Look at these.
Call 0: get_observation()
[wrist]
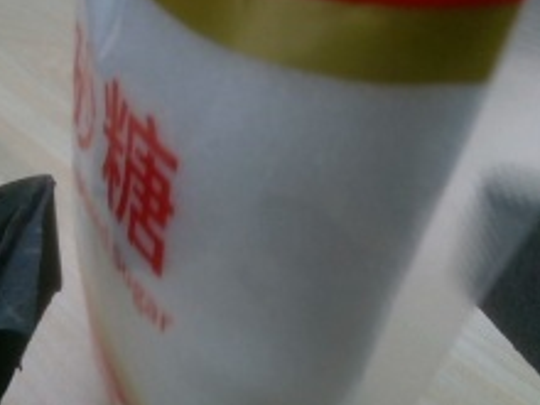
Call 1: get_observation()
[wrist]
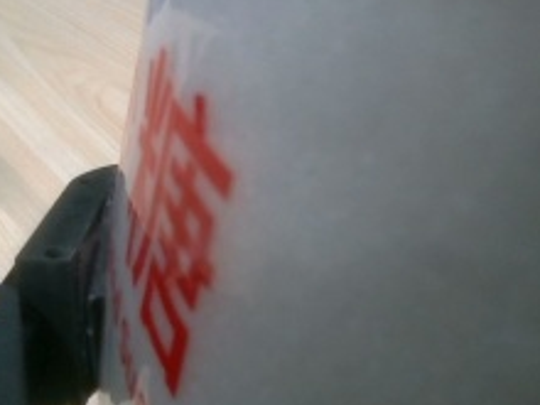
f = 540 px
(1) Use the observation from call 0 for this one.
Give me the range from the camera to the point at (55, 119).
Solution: 28.1 centimetres
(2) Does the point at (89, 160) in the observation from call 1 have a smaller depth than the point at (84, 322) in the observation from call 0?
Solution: no
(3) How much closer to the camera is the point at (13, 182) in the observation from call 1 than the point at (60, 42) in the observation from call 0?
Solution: 14.2 centimetres
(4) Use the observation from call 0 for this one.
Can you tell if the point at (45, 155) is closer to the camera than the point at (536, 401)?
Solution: no
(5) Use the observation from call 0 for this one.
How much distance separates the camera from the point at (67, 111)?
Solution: 28.9 centimetres
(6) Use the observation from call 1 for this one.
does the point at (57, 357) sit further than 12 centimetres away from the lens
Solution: no
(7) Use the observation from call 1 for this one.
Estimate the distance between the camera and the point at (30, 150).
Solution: 23.8 centimetres
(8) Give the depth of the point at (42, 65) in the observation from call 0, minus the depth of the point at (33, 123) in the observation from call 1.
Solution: 7.4 centimetres
